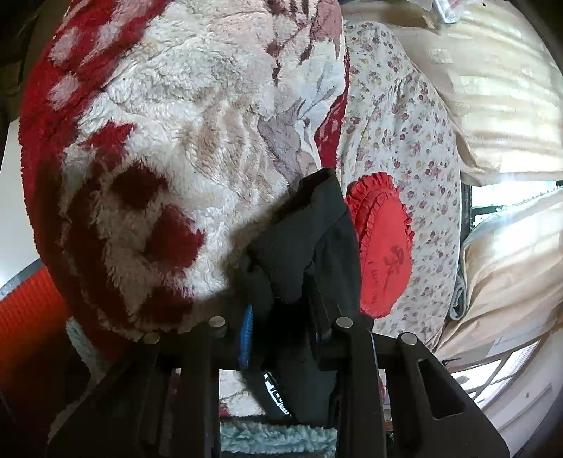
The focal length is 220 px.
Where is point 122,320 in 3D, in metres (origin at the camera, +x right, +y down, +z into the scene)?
(-0.076, 0.044, 0.078)

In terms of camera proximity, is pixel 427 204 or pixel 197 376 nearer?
pixel 197 376

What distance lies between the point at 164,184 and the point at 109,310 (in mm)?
66

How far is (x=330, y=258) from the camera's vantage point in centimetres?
15.7

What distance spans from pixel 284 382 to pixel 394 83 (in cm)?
78.2

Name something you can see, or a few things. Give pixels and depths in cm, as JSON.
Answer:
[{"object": "black pants", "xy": [310, 242], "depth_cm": 12.8}, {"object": "fluffy red-and-white floral blanket", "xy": [183, 116], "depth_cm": 8.7}]

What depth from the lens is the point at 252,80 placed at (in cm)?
11.3

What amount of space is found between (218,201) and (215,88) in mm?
63

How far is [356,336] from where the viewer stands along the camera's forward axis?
6.9 centimetres

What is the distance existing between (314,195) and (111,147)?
0.118m

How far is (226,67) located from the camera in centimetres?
8.9

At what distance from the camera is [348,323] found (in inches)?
3.01

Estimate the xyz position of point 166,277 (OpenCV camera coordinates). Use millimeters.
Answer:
(-52, 22, 90)

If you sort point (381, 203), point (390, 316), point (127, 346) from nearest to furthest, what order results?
point (127, 346) → point (381, 203) → point (390, 316)

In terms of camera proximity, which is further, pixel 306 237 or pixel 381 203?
pixel 381 203

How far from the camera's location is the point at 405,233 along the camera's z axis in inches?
22.00

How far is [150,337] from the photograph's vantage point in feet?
0.224

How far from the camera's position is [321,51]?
15.3cm
